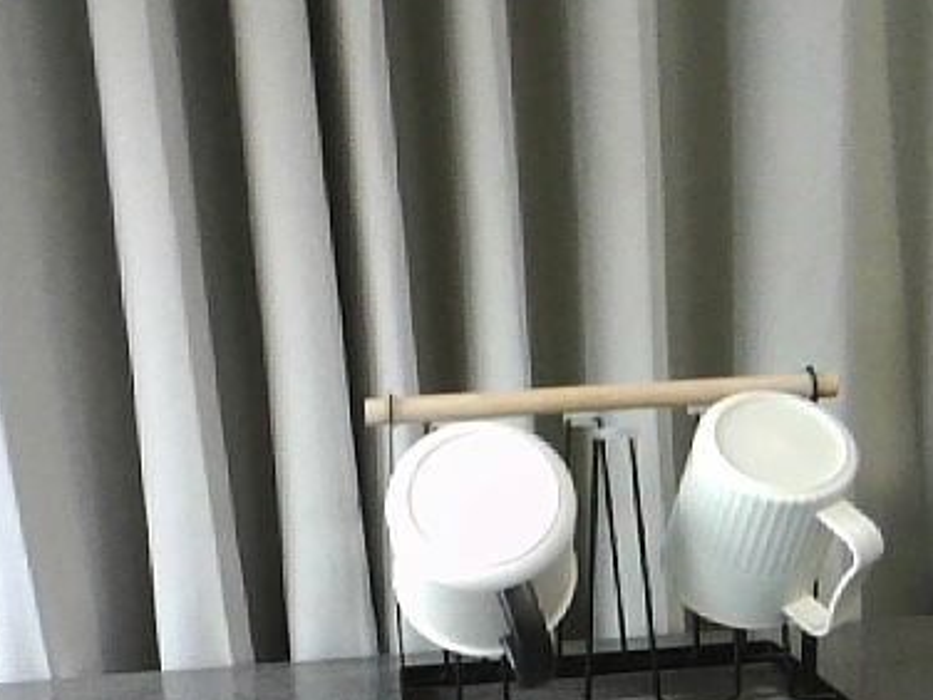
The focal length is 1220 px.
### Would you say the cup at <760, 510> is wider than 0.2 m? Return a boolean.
False

